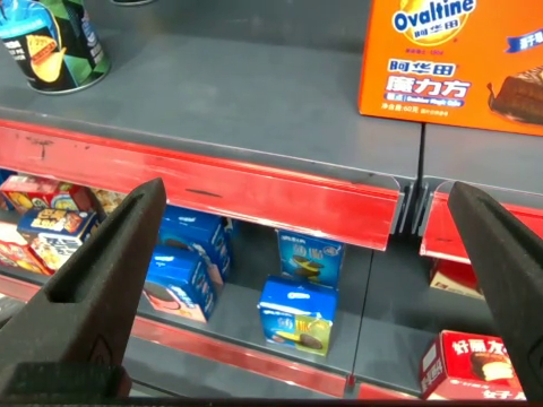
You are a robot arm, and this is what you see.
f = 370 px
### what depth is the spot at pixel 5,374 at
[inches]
2.4 in.

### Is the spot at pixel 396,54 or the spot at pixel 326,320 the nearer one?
The spot at pixel 396,54.

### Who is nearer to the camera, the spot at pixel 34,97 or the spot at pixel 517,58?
The spot at pixel 517,58.

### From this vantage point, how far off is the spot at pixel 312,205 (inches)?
9.4 in.

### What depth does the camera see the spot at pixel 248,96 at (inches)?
11.3 in.

